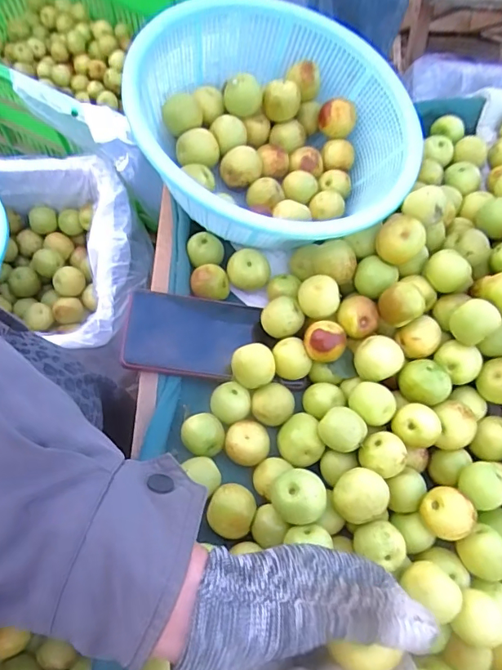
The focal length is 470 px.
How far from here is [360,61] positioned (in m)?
0.503

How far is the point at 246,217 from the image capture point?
37.7cm

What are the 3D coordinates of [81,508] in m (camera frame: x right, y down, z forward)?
(-0.077, 0.079, 0.206)

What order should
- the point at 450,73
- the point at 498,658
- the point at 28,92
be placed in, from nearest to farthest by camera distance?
the point at 498,658, the point at 28,92, the point at 450,73

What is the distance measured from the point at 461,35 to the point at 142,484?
128.6 centimetres

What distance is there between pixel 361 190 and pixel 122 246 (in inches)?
12.05

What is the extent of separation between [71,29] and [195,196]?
0.762 meters

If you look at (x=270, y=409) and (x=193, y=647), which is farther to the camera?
(x=270, y=409)

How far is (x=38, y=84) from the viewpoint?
65.5 centimetres

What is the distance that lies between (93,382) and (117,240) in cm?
32.3

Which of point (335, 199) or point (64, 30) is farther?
point (64, 30)

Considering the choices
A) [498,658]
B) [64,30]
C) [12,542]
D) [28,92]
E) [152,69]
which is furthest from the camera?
[64,30]

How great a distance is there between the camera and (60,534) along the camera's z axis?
0.650ft

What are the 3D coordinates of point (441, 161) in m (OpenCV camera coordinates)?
(0.201, -0.184, 0.528)

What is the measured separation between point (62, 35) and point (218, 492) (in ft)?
3.133

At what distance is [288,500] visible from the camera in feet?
1.086

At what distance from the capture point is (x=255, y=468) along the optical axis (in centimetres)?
38.1

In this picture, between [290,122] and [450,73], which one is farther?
[450,73]

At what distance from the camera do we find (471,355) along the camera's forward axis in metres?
0.390

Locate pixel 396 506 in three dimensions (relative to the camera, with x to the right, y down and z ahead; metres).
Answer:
(0.112, 0.133, 0.367)

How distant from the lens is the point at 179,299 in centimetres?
43.9

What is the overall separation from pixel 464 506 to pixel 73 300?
55.4cm

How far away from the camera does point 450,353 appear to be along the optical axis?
15.54 inches
